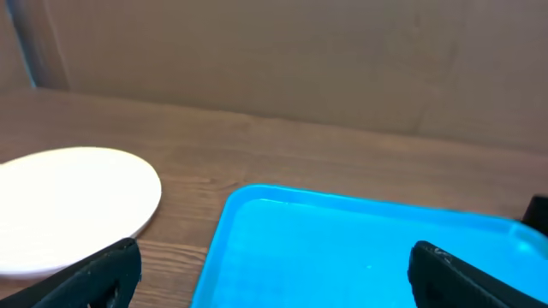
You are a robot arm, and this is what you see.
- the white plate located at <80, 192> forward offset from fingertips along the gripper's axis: 21 cm
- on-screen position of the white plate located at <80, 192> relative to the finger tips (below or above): Above
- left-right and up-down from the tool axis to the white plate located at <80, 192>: Left: 23 cm, then down: 12 cm
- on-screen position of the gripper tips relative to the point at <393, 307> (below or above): Above
